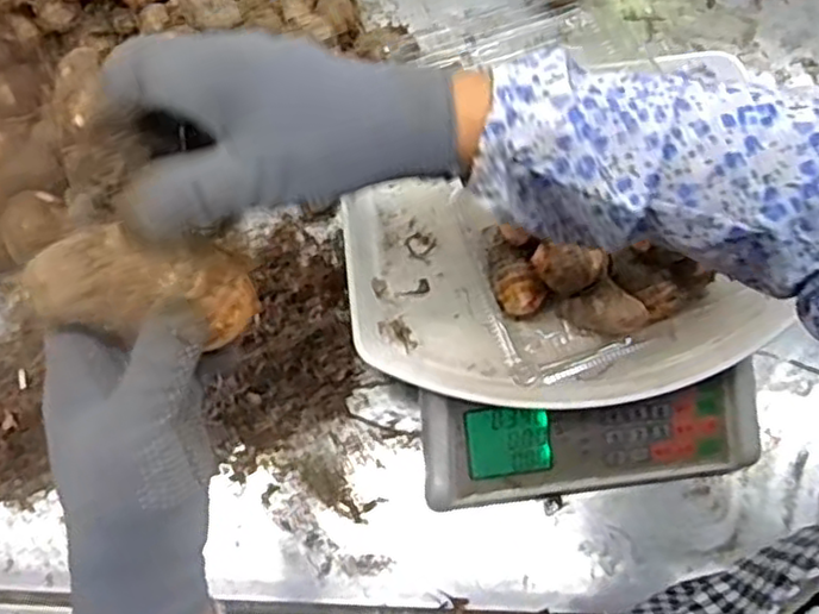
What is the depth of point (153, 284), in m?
0.310
